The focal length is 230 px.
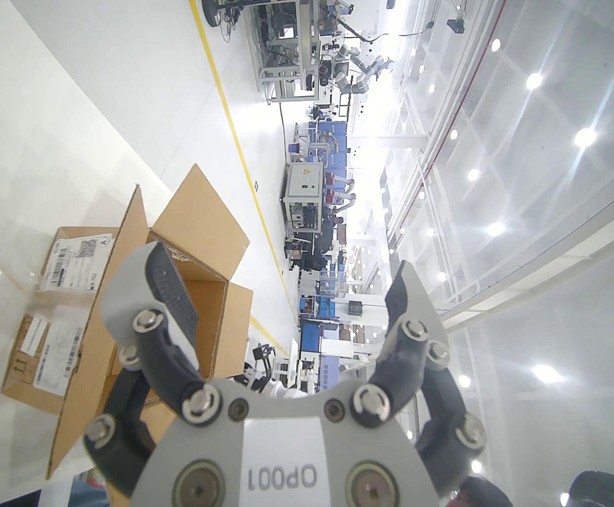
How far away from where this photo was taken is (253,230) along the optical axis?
3287mm

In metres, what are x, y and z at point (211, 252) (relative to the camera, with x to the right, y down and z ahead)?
(-0.163, 0.007, 0.465)

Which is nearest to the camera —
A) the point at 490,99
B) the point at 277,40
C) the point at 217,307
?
the point at 217,307

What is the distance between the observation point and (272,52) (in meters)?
3.209

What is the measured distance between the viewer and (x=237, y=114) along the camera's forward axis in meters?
2.549

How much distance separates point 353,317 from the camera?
752.5cm

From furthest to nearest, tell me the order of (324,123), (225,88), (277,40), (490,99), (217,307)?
(324,123) > (490,99) > (277,40) > (225,88) > (217,307)

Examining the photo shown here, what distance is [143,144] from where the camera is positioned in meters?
1.296

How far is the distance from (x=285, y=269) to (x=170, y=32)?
4692 mm

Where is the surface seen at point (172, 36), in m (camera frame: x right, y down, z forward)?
(-0.797, -1.417, 1.425)

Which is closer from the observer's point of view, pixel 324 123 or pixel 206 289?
pixel 206 289

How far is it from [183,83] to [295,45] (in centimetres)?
237.2

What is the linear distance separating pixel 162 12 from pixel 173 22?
12.2 cm

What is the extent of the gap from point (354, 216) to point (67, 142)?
7.635 meters

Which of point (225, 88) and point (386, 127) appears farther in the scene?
point (386, 127)

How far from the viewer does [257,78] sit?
306.8 cm

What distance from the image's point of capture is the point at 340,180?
5.587m

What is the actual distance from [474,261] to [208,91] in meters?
5.688

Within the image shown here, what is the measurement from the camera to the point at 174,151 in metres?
1.568

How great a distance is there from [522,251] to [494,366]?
2.176m

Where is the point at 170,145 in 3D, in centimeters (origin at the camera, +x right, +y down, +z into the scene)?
(-82.2, -69.9, 151.9)

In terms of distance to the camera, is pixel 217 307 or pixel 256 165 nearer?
pixel 217 307

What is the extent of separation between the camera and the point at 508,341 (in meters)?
3.803
